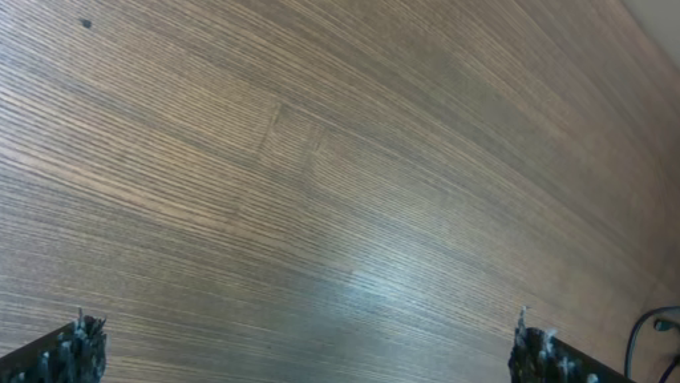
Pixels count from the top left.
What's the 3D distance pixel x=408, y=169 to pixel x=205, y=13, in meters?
Approximately 0.189m.
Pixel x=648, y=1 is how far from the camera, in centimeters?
It's roughly 48.2cm from the lens.
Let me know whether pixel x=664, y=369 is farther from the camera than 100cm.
no
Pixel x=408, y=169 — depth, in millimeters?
Pixel x=408, y=169 sits about 351mm away.
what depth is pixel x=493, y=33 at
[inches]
Looks like 15.3in.
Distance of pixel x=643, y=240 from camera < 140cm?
yes
